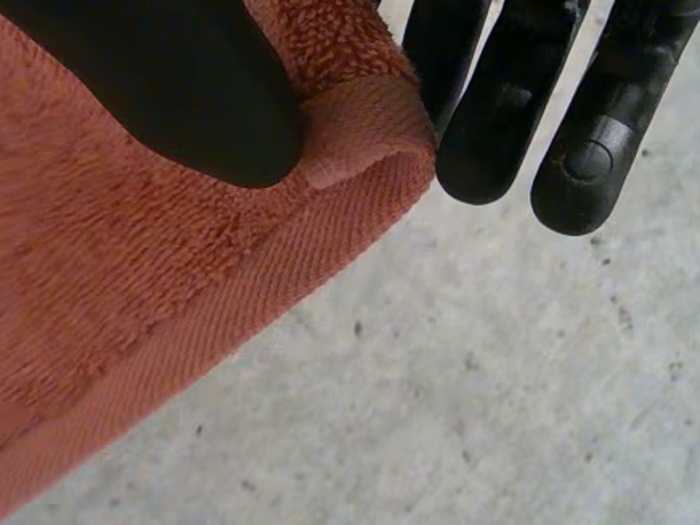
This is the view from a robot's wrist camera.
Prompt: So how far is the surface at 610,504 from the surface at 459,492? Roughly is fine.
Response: 15cm

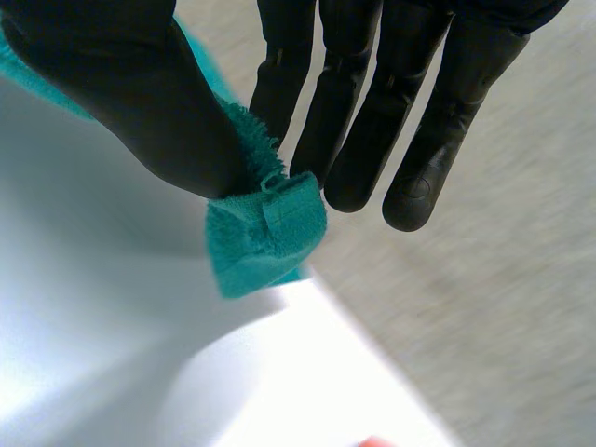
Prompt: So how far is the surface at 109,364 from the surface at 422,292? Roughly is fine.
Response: 48cm

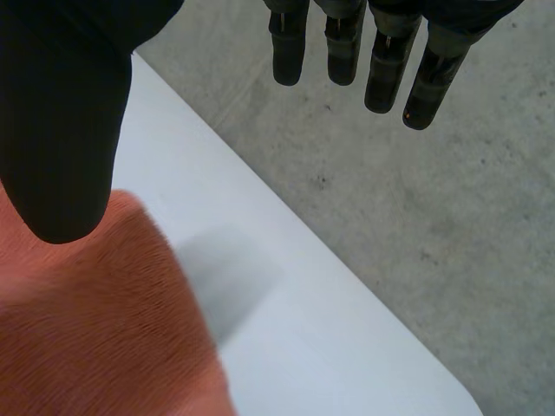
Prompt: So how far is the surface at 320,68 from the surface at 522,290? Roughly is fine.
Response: 45cm

